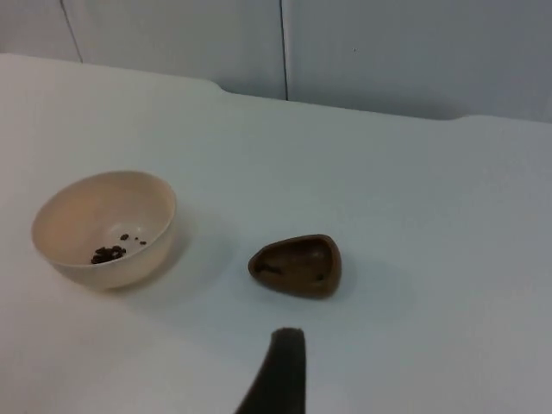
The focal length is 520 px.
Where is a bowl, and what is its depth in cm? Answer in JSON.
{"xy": [108, 207], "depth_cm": 60.1}
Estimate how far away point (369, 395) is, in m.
0.440
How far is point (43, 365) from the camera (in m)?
0.489
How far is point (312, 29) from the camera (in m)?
0.755
